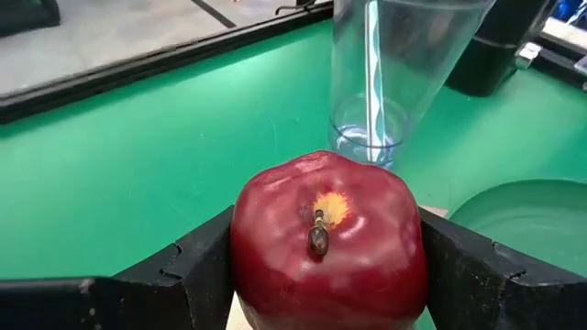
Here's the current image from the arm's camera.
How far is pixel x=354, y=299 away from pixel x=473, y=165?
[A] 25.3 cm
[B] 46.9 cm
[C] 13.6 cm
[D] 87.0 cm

[A]

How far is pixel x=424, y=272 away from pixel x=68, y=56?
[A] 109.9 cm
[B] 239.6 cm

[B]

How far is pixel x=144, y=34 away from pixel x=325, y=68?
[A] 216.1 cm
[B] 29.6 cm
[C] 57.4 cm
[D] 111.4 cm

[A]

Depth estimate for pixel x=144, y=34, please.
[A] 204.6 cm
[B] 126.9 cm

[A]

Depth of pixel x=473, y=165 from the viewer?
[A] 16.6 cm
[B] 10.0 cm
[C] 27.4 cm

[C]

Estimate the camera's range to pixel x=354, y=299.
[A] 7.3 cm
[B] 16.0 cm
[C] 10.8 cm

[A]

